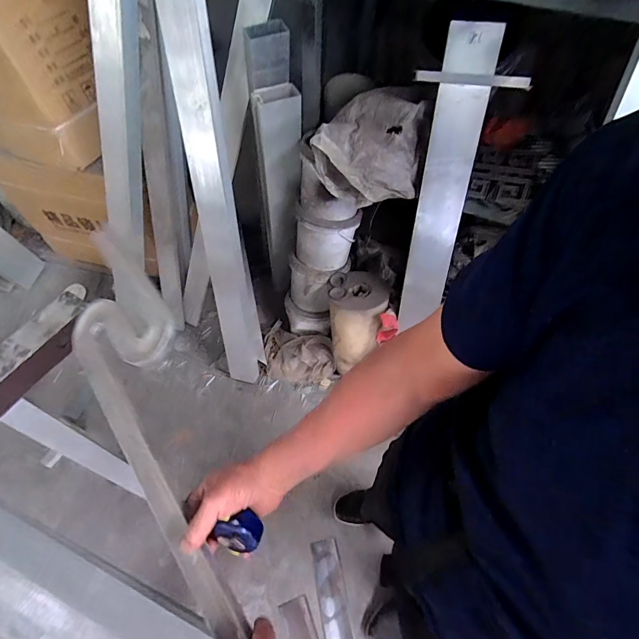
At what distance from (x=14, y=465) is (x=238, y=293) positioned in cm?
95.4

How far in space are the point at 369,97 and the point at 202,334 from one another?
109.0 cm

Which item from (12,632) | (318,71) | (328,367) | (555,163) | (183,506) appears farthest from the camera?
(328,367)

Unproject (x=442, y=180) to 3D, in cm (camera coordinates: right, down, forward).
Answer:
(32.5, -36.7, 102.2)

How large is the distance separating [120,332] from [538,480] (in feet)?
1.875

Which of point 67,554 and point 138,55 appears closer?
point 67,554

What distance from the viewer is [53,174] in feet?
4.273

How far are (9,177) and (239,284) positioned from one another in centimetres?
91.4

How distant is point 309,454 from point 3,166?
1578 millimetres

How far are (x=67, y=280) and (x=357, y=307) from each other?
4.412 feet

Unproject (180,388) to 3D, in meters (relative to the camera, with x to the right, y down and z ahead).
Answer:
(-0.535, 0.265, 1.490)

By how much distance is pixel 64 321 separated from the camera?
0.882 meters

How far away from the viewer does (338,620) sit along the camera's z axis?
1.687 ft

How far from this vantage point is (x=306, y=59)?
0.996 metres

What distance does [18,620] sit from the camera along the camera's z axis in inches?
21.70

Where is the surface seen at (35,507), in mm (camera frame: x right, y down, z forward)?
(-959, 635, 1306)

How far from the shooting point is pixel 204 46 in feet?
2.914

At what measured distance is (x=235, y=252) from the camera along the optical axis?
4.155 feet

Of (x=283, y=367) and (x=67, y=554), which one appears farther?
(x=283, y=367)

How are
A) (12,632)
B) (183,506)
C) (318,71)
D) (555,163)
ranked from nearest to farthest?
(183,506), (12,632), (318,71), (555,163)

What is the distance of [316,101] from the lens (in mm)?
1094

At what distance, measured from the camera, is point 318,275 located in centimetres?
132.0

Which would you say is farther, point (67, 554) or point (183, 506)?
point (67, 554)
